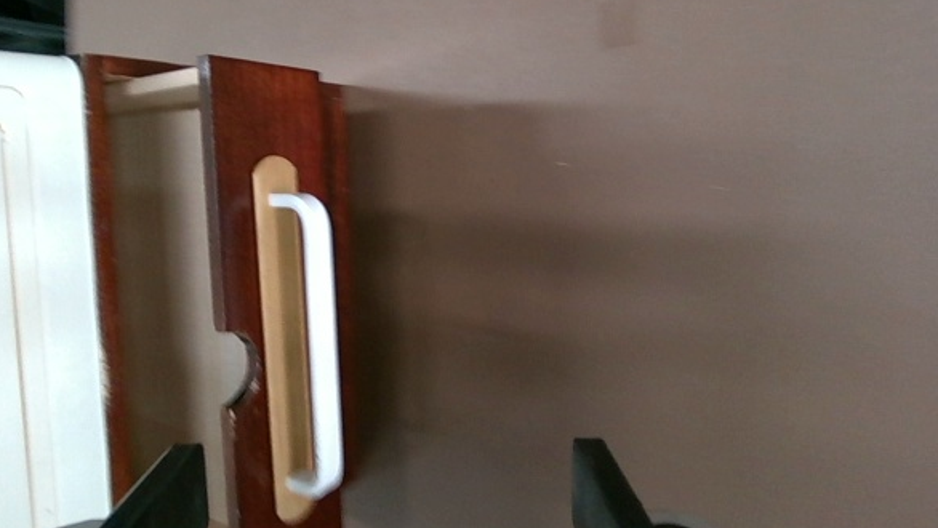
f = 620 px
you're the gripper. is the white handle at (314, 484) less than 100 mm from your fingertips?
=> no
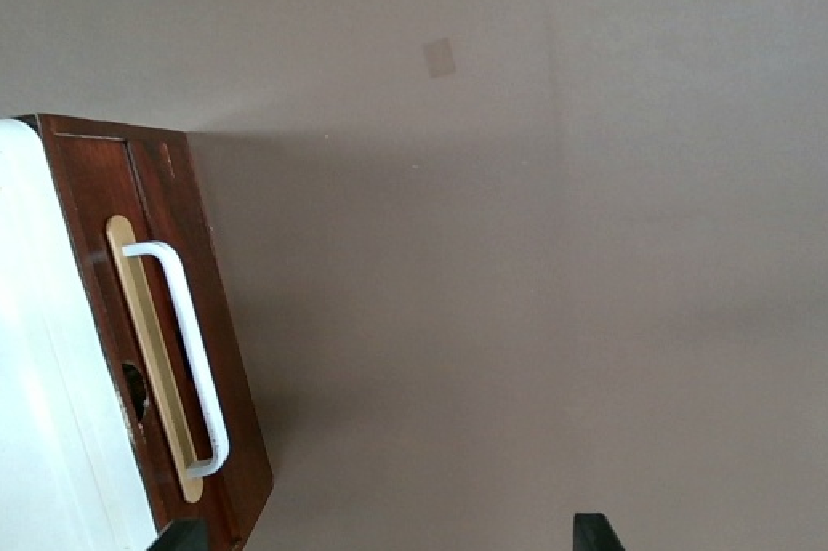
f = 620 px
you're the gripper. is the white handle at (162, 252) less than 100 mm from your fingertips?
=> no
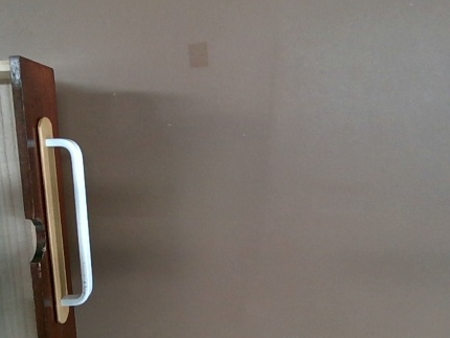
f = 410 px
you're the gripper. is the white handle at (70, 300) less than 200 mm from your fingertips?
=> no
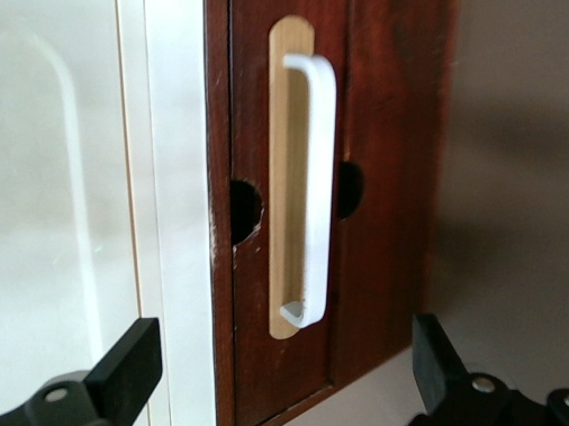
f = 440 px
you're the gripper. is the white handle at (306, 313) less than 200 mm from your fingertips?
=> yes
